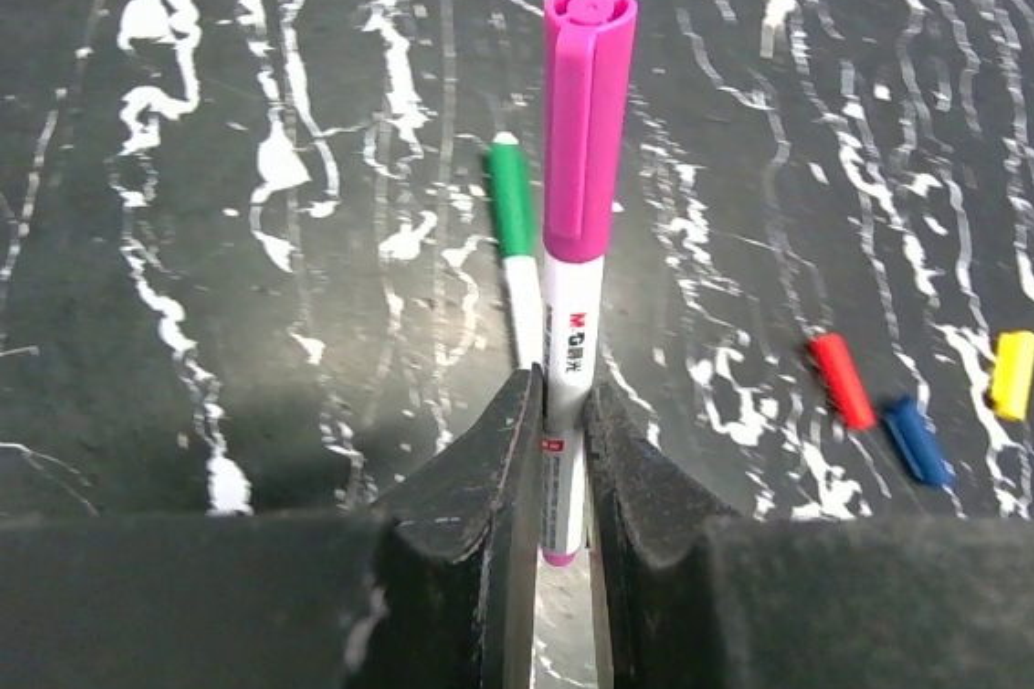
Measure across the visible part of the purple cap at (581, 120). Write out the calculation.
Real size ≈ 1.1 cm
Opposite edges: (546, 120), (622, 120)
Apparent size = 622 − 546 = 76 px
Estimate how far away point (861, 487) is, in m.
0.303
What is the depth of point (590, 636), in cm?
25.4
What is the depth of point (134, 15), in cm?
23.0
